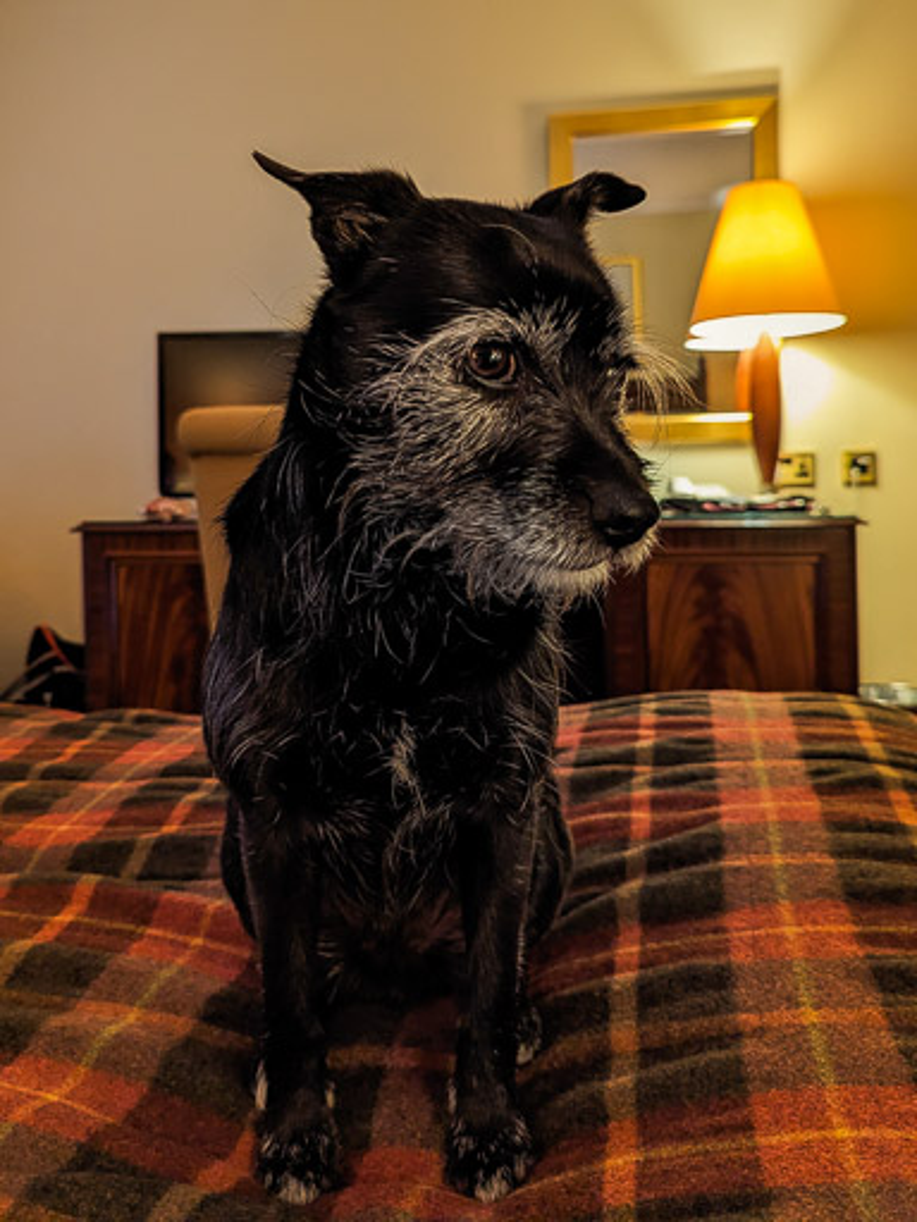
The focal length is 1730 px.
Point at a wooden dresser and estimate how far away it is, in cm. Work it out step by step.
Pixel: (617, 645)
Edge pixels: (87, 616), (853, 609)
Size in the image = √((853 − 87)² + (616 − 609)²) = 766 px
Physical size ≈ 137.4 cm
Depth = focal length × physical size / size in the image = 1730 × 137.4 / 766 = 310.3 cm
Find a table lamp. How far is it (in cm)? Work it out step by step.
Pixel: (762, 299)
Edge pixels: (765, 180), (765, 485)
Size in the image = 485 − 180 = 305 px
Physical size ≈ 59.3 cm
Depth = focal length × physical size / size in the image = 1730 × 59.3 / 305 = 336.4 cm
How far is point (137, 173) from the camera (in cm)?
392.4
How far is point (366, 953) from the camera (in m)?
1.734
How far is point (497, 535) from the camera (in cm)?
152.4
